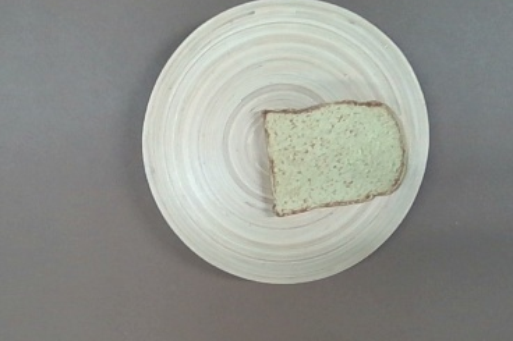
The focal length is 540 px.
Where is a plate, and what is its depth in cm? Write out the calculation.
Pixel: (271, 53)
Endpoints: (257, 281), (313, 1)
Span in pixels = sqrt((313 - 257)^2 + (281 - 1)^2) = 286 px
Real span: about 30.2 cm
Distance from the camera = focal length * real span / span in pixels = 540 * 30.2 / 286 = 57.0 cm
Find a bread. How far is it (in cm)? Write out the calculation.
Pixel: (335, 152)
Endpoints: (269, 164), (405, 147)
Span in pixels = sqrt((405 - 269)^2 + (164 - 147)^2) = 137 px
Real span: about 14.2 cm
Distance from the camera = focal length * real span / span in pixels = 540 * 14.2 / 137 = 56.0 cm
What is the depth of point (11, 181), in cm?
62.6
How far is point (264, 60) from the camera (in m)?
0.576
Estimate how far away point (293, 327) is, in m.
0.650
